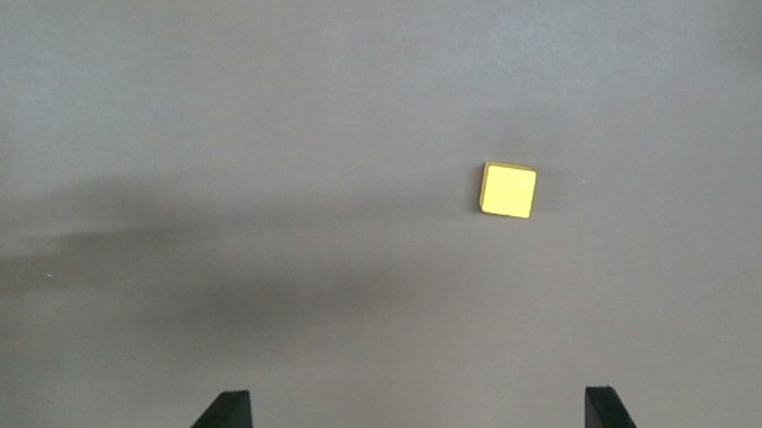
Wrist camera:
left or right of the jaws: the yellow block Right
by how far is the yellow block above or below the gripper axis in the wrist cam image Up 13 millimetres
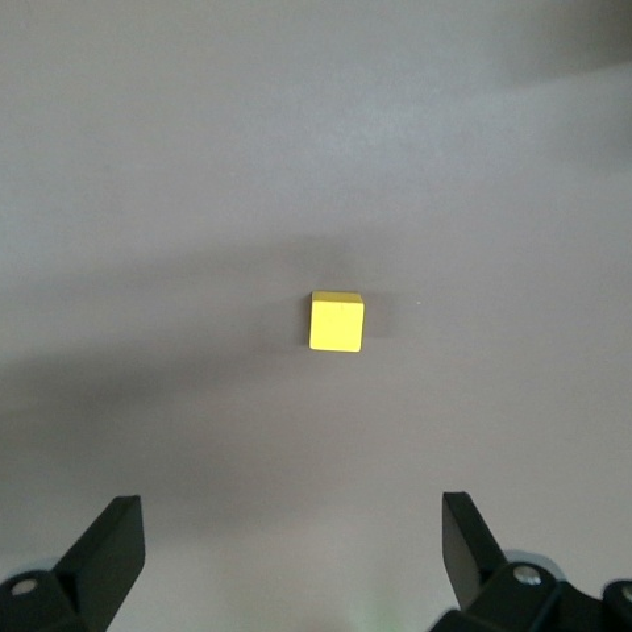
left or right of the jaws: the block Right
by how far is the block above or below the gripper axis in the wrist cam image Up 16 millimetres
